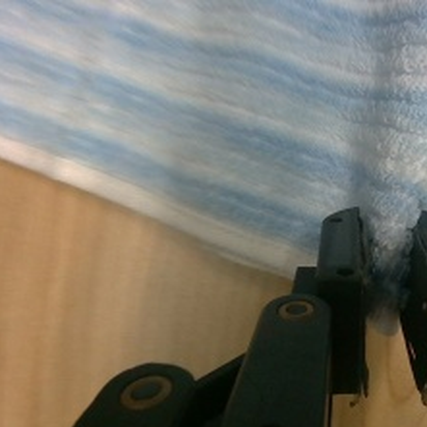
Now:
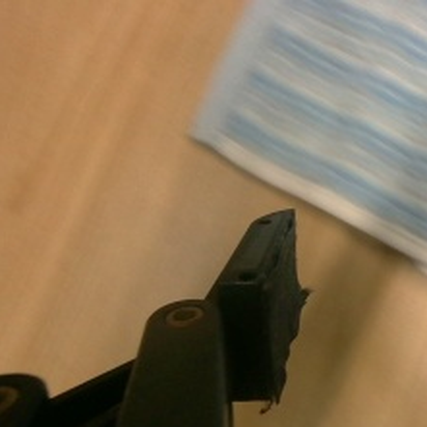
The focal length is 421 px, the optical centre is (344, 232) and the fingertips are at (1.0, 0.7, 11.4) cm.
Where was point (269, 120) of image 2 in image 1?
[2, 88]
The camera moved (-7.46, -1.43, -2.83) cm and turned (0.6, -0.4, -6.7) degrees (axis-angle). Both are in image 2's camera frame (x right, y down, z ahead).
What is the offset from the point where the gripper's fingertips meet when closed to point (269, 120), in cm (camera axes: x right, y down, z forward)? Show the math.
Same point in image 1: (2, 88)
Lens distortion: small
With the camera's turn undone = (2, 88) rotated by (-0.6, 0.4, 6.7) degrees = (27, 55)
Disparity in x = 27 - 269 = -242 px
Pixels from centre = 27 - 344 = -317 px
Depth = (focal length × move right - pixels from centre × move ahead) / disparity = (421 × (-7.46) - (-317) × (-2.83)) / (-242) = (-3140.66 - 897.11) / (-242) = -4037.77 / (-242) = 16.7 cm
Right of the camera = (x - centre x) × depth / focal length = (269 - 344) × 16.7 / 421 = -3.0 cm
Down from the camera = (y - centre y) × depth / focal length = (120 - 232) × 16.7 / 421 = -4.4 cm
From the fingertips = (right, down, depth) - fingertips = (-3.0, -4.4, 16.7) - (1.0, 0.7, 11.4) = (-4.0, -5.1, 5.3) cm
Between the fingers? no
